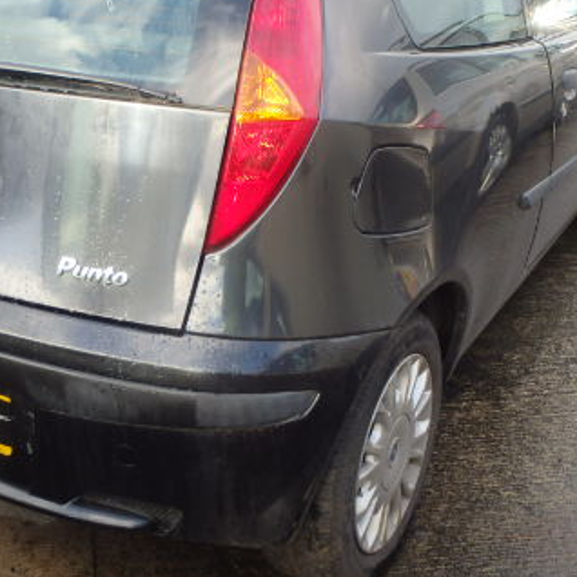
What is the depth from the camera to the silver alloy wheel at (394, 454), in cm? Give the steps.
Opposite edges: (421, 354), (366, 554)
Physical size parallel to the image plane: about 41.2 cm
Size in pixels = sqrt((421 - 366)^2 + (554 - 354)^2) = 207 px
Focal length: about 940 px
Distance = focal length * physical size / size in pixels = 940 * 41.2 / 207 = 187.1 cm
